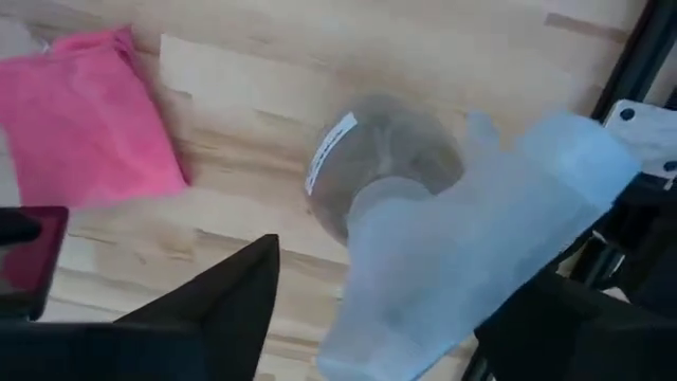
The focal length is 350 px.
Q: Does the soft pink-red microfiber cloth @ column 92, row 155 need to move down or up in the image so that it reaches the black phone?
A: Down.
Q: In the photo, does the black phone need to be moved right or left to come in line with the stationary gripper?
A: Right.
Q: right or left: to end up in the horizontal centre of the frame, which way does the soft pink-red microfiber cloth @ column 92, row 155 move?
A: Right.
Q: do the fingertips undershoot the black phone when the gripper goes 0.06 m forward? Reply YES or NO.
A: YES.
